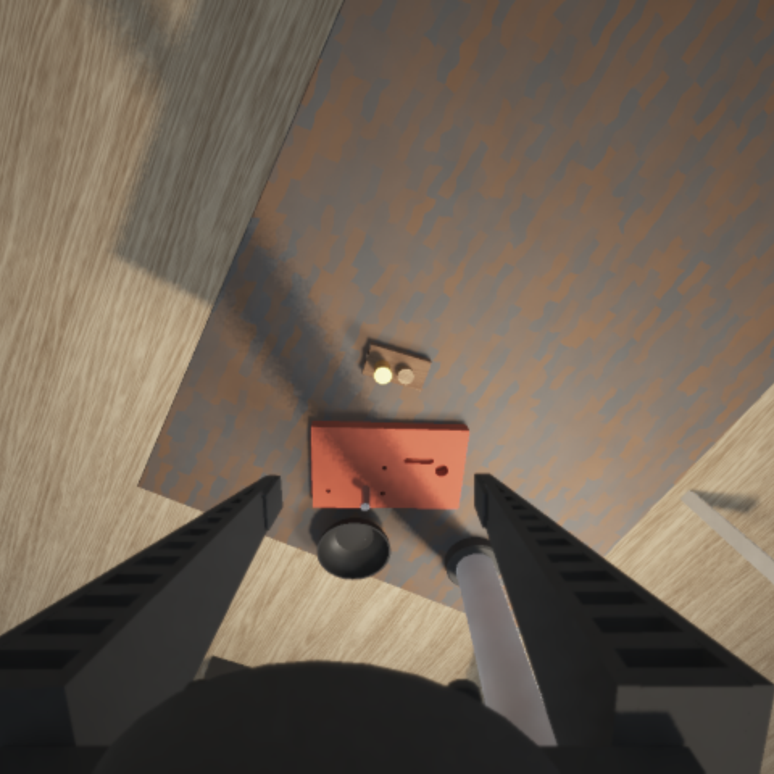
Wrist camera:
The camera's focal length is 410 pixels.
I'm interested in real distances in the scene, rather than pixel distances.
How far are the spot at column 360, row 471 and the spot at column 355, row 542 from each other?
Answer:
13.9 centimeters
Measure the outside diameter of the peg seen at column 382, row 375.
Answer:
2.0 centimeters
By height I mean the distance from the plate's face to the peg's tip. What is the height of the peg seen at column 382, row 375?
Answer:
2.8 centimeters
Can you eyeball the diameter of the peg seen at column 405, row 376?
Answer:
2.0 centimeters
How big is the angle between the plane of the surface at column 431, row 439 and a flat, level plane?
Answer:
0°
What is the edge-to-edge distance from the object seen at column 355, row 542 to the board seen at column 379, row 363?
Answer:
20.7 centimeters
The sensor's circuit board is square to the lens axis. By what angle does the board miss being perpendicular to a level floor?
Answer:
67°
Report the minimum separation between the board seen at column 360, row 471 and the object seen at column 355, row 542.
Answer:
1.5 centimeters
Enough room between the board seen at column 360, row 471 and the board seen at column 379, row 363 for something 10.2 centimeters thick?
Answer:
No
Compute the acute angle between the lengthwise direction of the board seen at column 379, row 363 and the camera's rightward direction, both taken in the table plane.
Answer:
18°
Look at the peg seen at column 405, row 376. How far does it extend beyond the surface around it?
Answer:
1.2 centimeters
